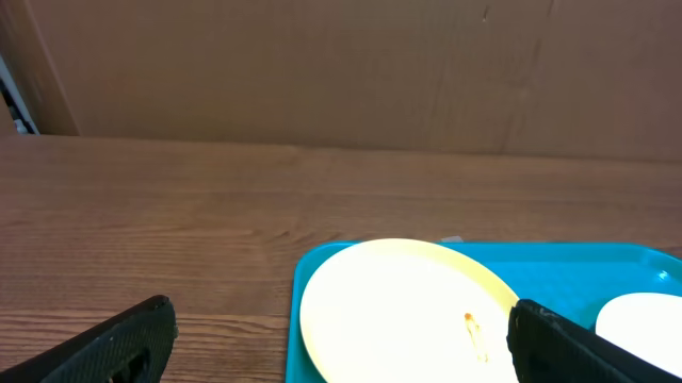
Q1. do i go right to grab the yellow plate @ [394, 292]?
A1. Yes

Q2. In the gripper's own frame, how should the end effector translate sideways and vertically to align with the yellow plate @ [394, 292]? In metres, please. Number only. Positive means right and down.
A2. 0.048, 0.153

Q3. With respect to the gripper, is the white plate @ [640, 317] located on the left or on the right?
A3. right

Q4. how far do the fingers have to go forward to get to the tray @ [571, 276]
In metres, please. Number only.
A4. 0.211

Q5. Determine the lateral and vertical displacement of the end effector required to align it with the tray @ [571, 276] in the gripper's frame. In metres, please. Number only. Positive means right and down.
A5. 0.237, 0.162

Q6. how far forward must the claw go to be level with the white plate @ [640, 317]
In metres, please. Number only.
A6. 0.154

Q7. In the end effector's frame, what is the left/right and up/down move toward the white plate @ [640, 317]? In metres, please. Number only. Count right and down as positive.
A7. 0.265, 0.161

